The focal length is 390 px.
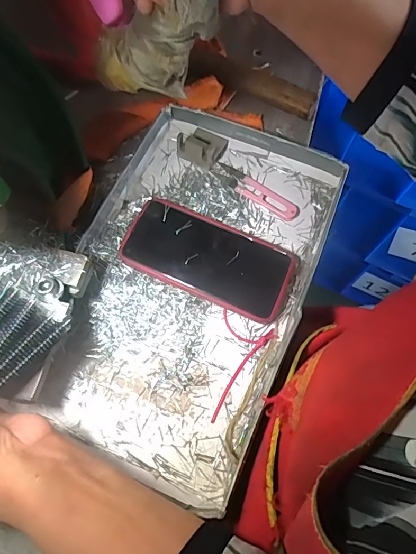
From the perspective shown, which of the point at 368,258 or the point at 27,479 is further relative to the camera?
the point at 368,258

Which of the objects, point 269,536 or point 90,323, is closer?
point 269,536

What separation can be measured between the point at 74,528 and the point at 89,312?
186 mm

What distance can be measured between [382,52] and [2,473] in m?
0.348

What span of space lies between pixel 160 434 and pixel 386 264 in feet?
2.296

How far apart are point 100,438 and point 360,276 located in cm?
83.7

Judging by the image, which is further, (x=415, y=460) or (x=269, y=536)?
(x=269, y=536)

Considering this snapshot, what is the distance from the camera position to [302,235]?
1.350ft

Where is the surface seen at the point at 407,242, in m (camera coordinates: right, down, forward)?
(0.391, -0.067, 0.768)

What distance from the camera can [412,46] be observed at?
259mm

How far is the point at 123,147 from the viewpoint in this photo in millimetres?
457

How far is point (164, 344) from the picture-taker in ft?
1.187

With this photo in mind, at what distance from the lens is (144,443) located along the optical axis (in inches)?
13.04

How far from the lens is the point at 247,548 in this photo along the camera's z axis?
0.259 metres

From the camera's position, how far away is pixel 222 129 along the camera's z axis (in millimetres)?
436

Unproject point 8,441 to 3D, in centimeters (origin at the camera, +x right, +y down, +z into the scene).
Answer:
(-11.7, 9.7, 23.1)

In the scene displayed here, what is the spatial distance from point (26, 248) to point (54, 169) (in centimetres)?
10.2

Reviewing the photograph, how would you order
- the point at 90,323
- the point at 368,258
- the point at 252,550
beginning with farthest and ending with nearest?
the point at 368,258, the point at 90,323, the point at 252,550

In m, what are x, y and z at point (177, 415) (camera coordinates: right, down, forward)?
(-0.027, 0.120, 0.340)

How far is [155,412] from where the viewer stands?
13.39 inches

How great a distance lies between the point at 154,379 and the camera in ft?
1.148

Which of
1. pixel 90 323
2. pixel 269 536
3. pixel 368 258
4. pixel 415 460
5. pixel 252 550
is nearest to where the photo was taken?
pixel 415 460

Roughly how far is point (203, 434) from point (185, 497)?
4.9cm
